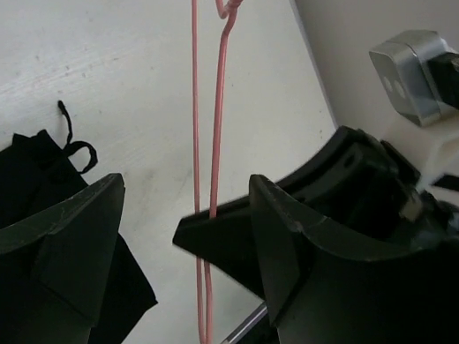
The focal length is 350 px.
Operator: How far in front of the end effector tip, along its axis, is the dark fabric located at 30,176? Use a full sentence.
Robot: The approach-axis offset between the TCP and the dark fabric located at 30,176 is 9.5cm.
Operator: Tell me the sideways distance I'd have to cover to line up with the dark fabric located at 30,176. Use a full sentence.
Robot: Centering the tool tip on the dark fabric located at 30,176 calls for a sideways translation of 15.5cm left.
